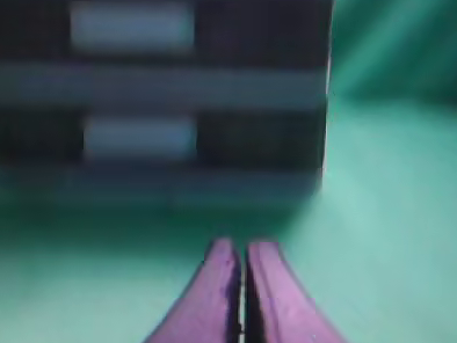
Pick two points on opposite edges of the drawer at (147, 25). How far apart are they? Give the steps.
Actual size: about 5.5 cm
Endpoints: (147, 1), (147, 64)
Apparent size = 64 - 1 = 63 px
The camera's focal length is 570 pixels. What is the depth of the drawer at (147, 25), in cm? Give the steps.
Depth = focal length * actual size / apparent size = 570 * 5.5 / 63 = 49.8 cm
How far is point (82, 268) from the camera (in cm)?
44.8
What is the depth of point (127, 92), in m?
0.514
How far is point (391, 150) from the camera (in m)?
0.615
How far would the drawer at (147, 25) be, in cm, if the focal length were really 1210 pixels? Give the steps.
Depth = focal length * actual size / apparent size = 1210 * 5.5 / 63 = 105.6 cm
